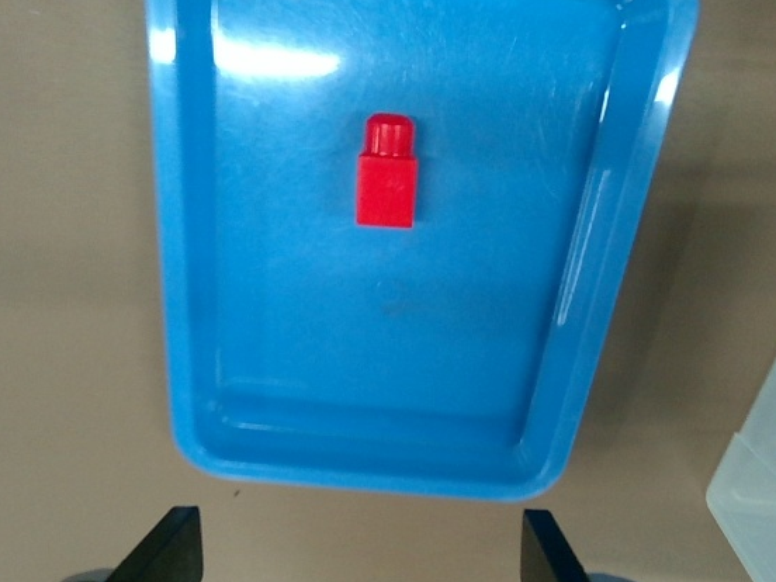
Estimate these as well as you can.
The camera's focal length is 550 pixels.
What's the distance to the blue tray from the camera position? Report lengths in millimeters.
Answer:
307
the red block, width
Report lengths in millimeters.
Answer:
30
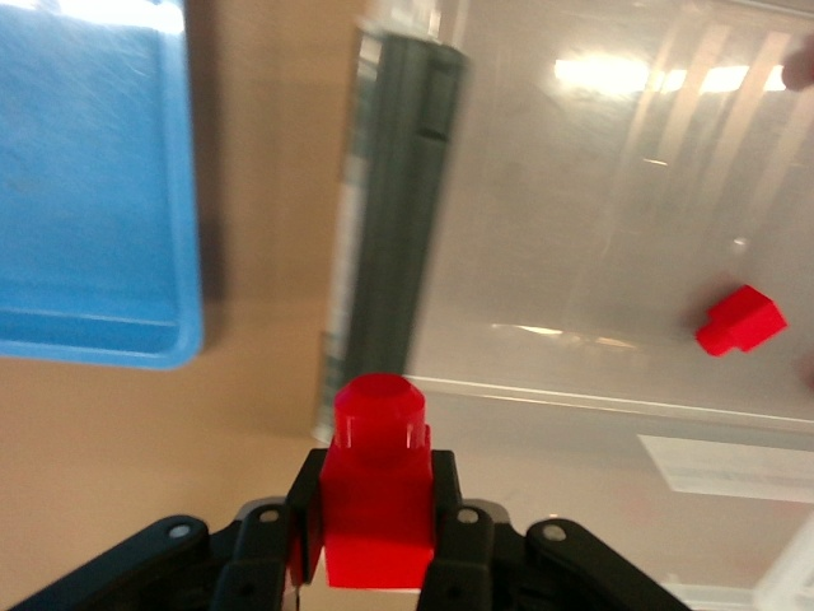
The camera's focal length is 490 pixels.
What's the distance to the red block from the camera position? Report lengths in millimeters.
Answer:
127
